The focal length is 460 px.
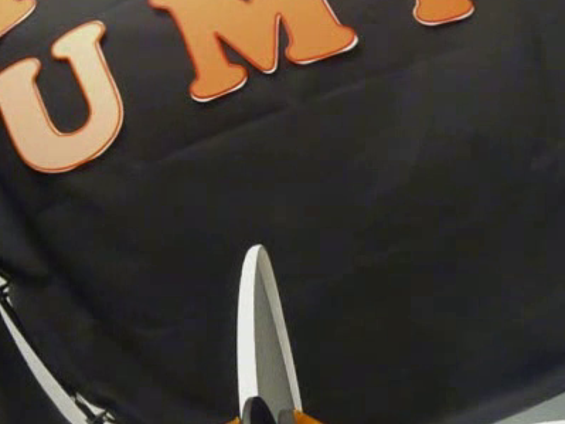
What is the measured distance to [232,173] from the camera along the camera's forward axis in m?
1.044

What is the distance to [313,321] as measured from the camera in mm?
1118

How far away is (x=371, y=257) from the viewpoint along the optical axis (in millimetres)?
1087

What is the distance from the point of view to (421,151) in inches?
40.54

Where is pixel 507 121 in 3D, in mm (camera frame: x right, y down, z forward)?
(548, -258, 1020)

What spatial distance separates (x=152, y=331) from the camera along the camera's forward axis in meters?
1.183

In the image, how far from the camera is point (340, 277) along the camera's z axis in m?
1.098

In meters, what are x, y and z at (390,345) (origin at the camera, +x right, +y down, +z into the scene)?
(0.284, 0.396, 1.145)

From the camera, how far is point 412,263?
1.093 meters

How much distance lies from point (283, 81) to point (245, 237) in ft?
1.375

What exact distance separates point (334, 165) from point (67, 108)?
64.9 centimetres

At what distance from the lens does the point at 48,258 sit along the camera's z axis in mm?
1156

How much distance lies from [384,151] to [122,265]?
0.720 m

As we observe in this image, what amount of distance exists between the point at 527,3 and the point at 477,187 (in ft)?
1.921
